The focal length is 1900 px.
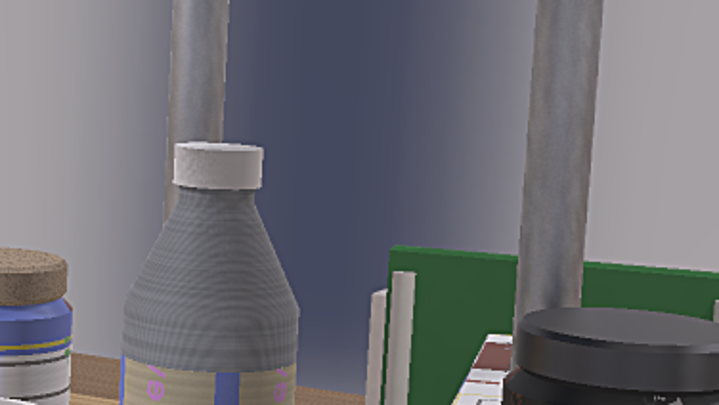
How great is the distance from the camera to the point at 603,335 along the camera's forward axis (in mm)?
558

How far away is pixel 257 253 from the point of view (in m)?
0.64

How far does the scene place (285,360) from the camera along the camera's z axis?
64.1 centimetres

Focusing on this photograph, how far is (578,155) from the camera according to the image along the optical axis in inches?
24.62
